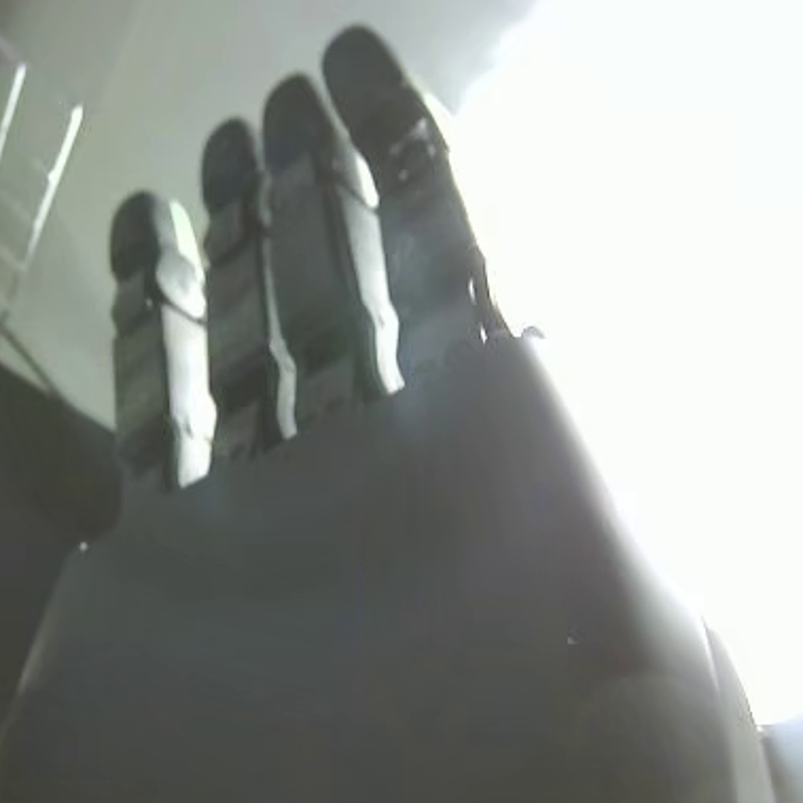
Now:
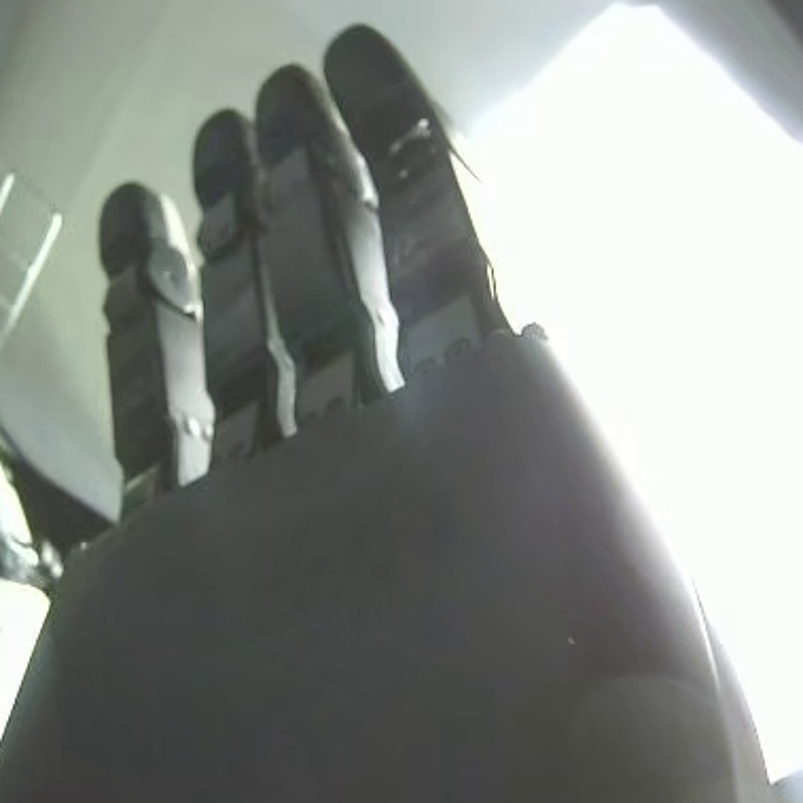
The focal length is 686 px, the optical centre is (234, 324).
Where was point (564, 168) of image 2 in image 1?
[637, 39]
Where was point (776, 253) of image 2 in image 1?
out of view
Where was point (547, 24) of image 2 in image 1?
out of view
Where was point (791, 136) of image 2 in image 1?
out of view
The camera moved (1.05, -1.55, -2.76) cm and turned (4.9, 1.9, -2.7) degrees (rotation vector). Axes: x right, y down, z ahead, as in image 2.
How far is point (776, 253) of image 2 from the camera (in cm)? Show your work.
Same point in image 1: out of view, so can't triangulate
Depth ≈ 38.2 cm
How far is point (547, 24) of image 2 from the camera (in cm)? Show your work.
Same point in image 1: out of view, so can't triangulate
Depth ≈ 36.7 cm
